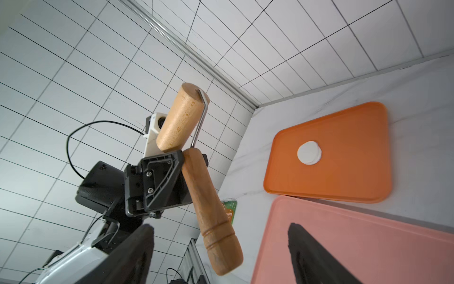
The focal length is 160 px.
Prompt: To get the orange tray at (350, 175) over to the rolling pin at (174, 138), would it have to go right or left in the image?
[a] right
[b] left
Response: [b]

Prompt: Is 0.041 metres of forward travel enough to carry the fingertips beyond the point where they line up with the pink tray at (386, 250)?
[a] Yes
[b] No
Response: [b]

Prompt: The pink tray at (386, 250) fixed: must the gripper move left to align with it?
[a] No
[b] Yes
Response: [a]

